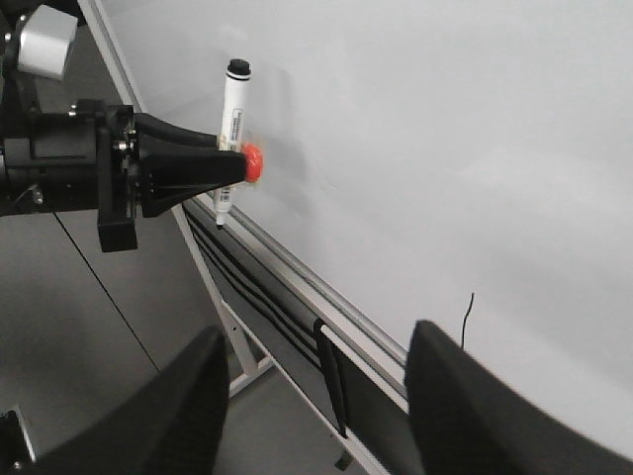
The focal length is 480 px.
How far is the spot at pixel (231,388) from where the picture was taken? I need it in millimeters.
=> 1291 millimeters
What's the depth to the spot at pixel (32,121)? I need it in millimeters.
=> 282 millimeters
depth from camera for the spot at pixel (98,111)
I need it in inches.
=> 11.7 inches
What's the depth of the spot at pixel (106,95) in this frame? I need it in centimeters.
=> 87.5 centimeters
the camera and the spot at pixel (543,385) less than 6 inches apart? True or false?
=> False
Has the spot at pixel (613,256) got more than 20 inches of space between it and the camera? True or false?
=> False
